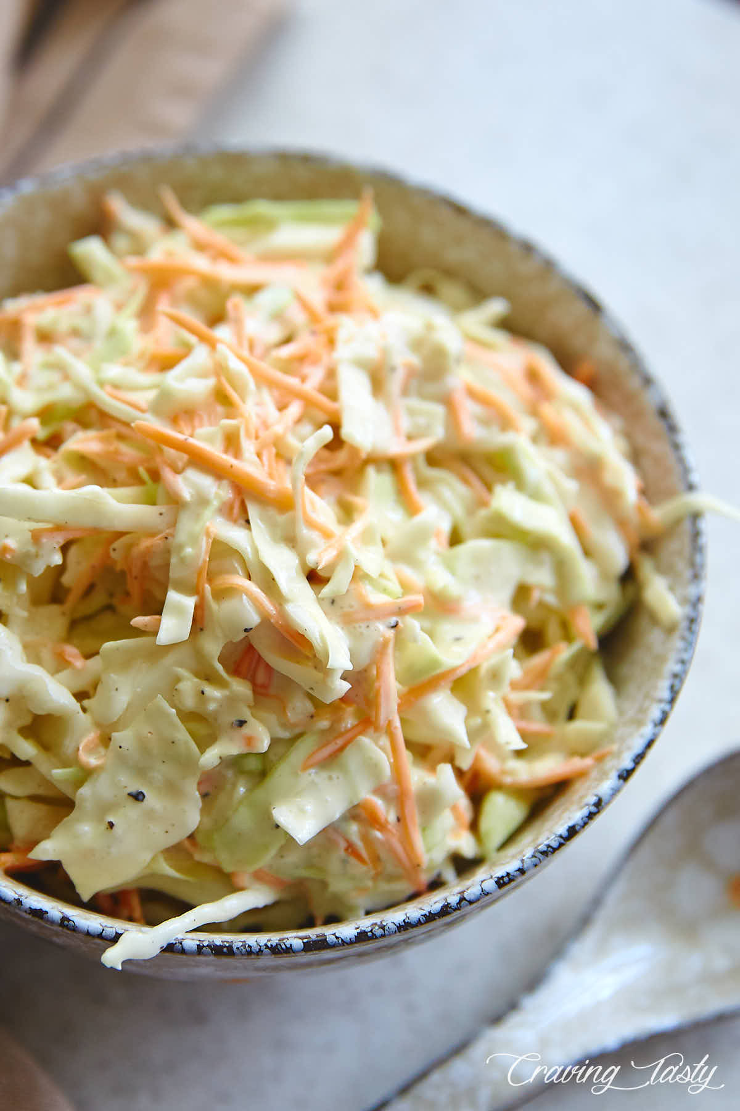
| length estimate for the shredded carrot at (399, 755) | 4.8 cm. |
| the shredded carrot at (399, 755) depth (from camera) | 30.5 cm. |
